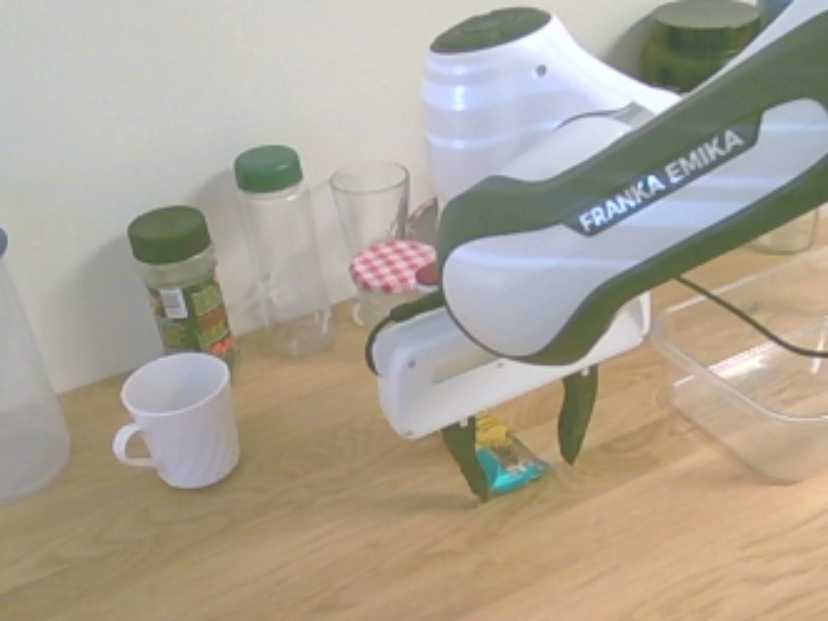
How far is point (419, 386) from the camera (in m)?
0.638
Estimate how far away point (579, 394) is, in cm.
72.3
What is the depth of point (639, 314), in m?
0.689
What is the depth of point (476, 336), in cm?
49.1
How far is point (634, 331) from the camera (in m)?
0.700
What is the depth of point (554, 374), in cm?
68.8
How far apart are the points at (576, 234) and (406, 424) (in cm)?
25.6
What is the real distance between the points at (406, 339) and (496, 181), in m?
0.175
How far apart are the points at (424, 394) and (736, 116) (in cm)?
32.4
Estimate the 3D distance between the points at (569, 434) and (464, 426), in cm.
10.7
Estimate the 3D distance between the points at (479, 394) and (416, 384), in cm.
5.1
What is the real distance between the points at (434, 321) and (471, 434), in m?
0.101
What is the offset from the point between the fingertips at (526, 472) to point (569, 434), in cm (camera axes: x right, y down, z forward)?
3.2, -2.9, -0.5
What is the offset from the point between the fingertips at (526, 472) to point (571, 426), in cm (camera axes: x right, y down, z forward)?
3.3, -3.5, -1.5
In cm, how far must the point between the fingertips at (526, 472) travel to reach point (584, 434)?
5.3
